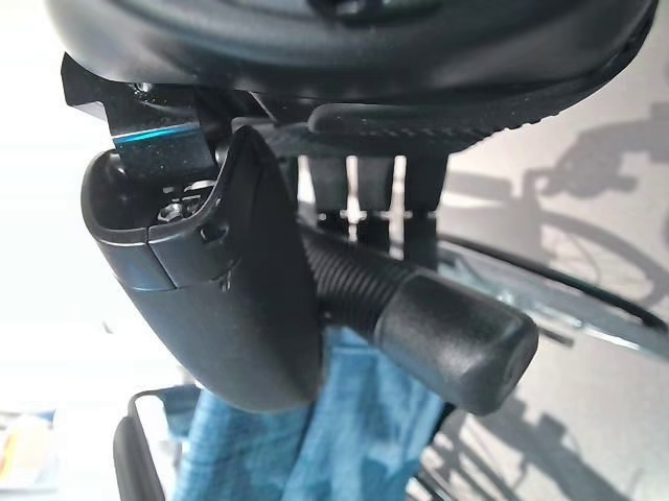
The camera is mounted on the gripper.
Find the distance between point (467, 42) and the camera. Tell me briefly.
About 0.047 metres from the camera.
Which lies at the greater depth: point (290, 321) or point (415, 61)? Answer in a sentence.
That's point (290, 321).
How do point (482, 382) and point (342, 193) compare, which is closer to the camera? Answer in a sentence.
Pretty sure it's point (482, 382).
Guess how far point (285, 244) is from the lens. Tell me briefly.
Close to 0.072 metres.
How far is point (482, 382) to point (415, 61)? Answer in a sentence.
My estimate is 0.073 metres.
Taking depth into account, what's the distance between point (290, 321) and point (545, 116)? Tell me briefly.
Estimated: 0.073 metres.
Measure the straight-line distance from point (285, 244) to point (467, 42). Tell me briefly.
Best guess: 0.049 metres.
